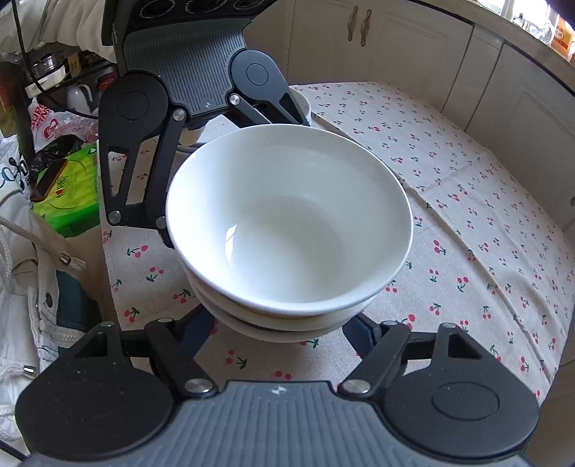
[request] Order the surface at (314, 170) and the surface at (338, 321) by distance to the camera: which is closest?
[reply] The surface at (338, 321) is closer.
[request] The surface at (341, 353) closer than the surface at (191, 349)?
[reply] No.
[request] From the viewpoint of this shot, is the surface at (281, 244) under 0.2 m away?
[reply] Yes.
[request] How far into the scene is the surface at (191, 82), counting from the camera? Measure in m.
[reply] The camera is 0.130 m from the surface at (191, 82).
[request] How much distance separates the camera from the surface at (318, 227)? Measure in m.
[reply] 0.143 m.
